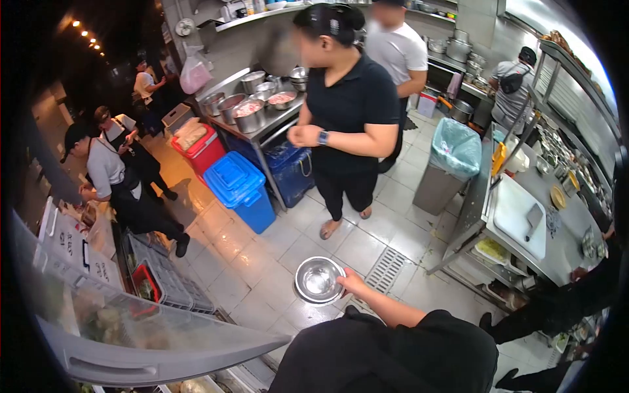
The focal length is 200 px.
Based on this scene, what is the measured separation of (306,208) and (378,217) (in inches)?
25.57

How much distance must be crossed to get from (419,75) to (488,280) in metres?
1.375

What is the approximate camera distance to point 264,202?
143.7 centimetres

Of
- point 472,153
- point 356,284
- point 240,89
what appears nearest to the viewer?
point 356,284

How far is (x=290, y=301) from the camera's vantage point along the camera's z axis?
1.346m

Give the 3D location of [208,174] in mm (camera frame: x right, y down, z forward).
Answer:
(-824, -175, 1280)

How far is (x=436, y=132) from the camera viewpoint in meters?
1.251

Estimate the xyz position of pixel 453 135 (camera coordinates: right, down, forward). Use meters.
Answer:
(1.060, -0.518, 1.324)

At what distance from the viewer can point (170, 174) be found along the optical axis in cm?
220.1

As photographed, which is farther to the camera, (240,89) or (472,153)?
(240,89)

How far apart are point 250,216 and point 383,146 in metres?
1.143

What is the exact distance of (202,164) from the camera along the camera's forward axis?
1532 millimetres

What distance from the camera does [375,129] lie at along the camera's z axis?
640 mm

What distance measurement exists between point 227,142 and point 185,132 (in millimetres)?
438

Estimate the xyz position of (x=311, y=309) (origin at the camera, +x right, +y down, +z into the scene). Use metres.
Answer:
(-0.075, 0.798, 1.289)

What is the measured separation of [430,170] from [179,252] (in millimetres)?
2310

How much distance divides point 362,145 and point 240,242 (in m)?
1.419

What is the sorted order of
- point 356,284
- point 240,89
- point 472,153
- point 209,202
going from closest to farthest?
point 356,284
point 472,153
point 240,89
point 209,202

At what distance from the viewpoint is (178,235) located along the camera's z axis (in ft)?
5.427

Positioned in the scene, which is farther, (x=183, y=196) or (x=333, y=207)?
(x=183, y=196)

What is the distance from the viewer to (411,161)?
79.00 inches

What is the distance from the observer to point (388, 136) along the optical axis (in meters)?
0.642

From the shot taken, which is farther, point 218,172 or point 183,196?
point 183,196
